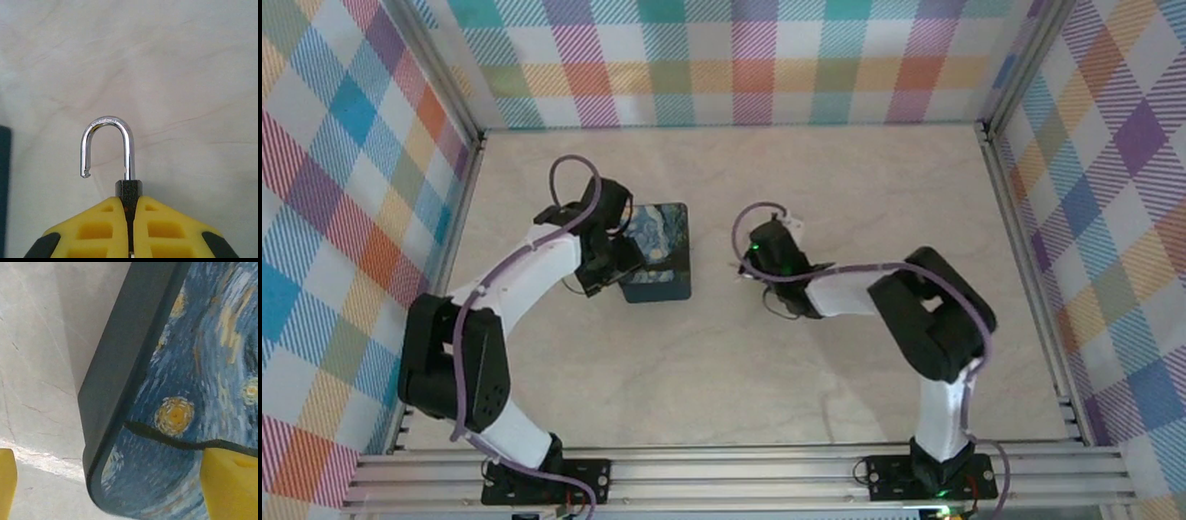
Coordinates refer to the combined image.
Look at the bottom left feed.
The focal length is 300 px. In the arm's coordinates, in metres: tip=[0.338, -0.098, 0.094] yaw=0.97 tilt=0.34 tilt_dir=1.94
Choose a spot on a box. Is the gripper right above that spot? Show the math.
Box: pixel (231, 321)
Spot straight below the gripper: (108, 464)
Gap right in the picture ≈ 0.036 m
Gap up in the picture ≈ 0.044 m
Picture right, in the arm's axes = (cos(yaw), sin(yaw)) = (cos(0.97), sin(0.97)) = (0.565, 0.825)
Picture up, in the arm's axes = (-sin(yaw), cos(yaw)) = (-0.825, 0.565)
Move = gap right × picture right + gap up × picture up = 0.036 × (0.565, 0.825) + 0.044 × (-0.825, 0.565) = (-0.016, 0.055) m
Target = tip + move = (0.338, -0.098) + (-0.016, 0.055) = (0.322, -0.043) m
Distance to move = √((-0.016)² + 0.055²) = 0.057 m
Lined up (within 0.02 m)? 0.057 ≥ 0.02, so no
